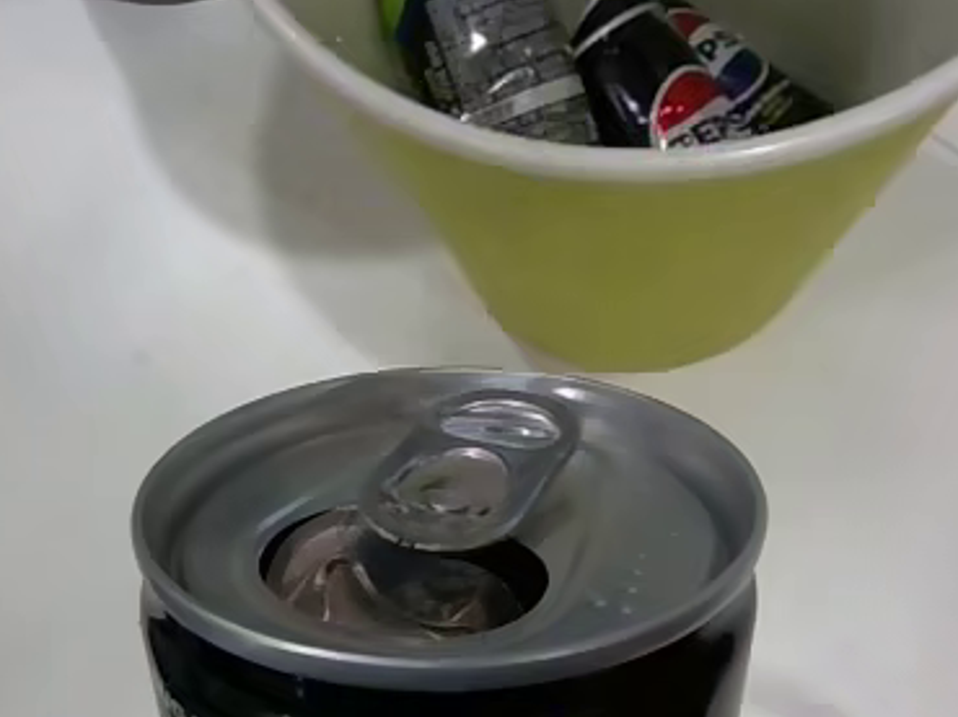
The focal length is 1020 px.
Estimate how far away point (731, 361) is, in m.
0.405
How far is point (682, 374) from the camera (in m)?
0.406
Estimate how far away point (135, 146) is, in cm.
46.4
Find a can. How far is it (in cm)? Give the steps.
Location: (485, 27)
Endpoints: (408, 77), (559, 23)
Apparent size = √((559 − 408)² + (77 − 23)²) = 160 px
Actual size ≈ 4.9 cm
Distance from the camera = focal length × actual size ÷ apparent size = 1020 × 4.9 ÷ 160 = 31.2 cm
